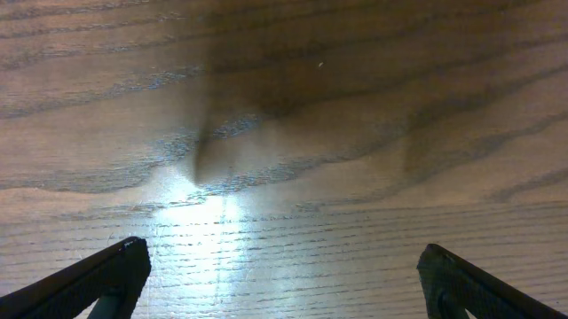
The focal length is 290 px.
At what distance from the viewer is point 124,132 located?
0.394ft

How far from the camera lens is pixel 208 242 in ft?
0.44

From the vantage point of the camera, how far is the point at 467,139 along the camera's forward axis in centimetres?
11.6

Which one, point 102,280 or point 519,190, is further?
point 519,190

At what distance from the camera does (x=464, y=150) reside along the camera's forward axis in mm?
118

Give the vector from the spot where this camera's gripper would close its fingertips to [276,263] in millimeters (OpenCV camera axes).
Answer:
(-2, 15, 40)

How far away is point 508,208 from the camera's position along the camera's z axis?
0.12 meters

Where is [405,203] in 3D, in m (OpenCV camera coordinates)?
(0.054, 0.020, 0.125)

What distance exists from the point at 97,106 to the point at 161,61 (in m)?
0.03

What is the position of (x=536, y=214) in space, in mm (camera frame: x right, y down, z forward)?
(111, 25, 125)

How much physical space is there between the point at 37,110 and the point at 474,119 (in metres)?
0.18

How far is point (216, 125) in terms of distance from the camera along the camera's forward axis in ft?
0.39

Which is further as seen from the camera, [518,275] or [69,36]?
[518,275]

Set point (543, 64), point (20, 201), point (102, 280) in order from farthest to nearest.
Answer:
point (20, 201) → point (543, 64) → point (102, 280)

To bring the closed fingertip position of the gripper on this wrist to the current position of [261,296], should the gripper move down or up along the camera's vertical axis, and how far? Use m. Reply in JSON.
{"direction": "down", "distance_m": 0.033}

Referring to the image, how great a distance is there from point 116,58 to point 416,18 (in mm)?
115

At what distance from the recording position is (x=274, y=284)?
139 millimetres

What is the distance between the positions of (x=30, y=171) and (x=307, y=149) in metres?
0.12

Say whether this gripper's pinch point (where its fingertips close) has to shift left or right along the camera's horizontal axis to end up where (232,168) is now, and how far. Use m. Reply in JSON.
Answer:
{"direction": "left", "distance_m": 0.021}

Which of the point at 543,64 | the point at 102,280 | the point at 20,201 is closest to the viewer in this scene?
the point at 102,280

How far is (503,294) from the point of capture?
2.52 inches

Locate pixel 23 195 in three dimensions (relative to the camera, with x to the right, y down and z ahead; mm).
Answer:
(-117, 17, 129)

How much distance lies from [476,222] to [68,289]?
0.15 m

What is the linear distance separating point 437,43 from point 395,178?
0.06 metres

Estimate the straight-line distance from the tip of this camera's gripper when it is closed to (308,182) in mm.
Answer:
40

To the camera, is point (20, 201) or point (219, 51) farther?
point (20, 201)

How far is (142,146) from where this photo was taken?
4.78 inches
